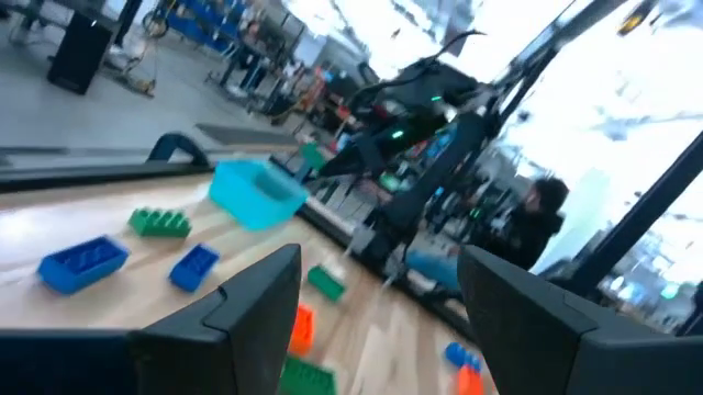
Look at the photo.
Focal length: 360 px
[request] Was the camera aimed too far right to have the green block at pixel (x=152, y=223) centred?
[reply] Yes.
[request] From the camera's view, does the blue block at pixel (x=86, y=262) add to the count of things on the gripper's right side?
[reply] No.
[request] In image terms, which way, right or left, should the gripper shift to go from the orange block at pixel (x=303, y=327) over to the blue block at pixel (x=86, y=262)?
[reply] Left.
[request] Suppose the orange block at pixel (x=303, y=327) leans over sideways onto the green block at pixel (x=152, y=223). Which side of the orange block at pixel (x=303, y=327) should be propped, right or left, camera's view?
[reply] Left.
